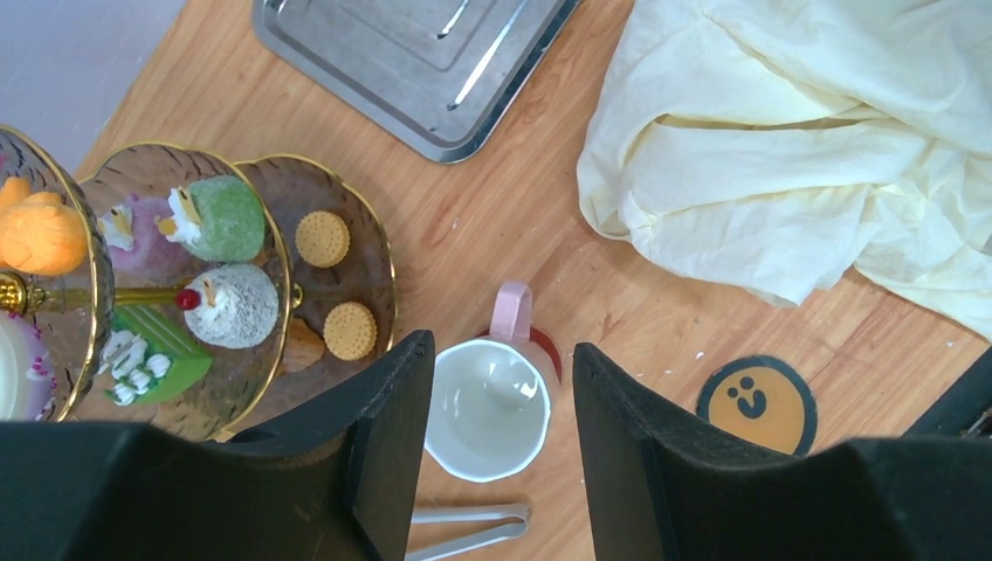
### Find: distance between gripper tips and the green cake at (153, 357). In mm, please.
Distance is 263 mm.

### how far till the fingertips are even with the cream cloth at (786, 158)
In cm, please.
Approximately 16.3 cm.

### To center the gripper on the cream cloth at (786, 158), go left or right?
The cream cloth at (786, 158)? right.

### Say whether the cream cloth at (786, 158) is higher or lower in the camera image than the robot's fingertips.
The cream cloth at (786, 158) is higher in the camera image.

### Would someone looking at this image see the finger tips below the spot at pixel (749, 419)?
No.

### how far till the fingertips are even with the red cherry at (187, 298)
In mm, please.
Roughly 98 mm.

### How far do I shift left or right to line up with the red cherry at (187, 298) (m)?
Just about 0.188 m left.

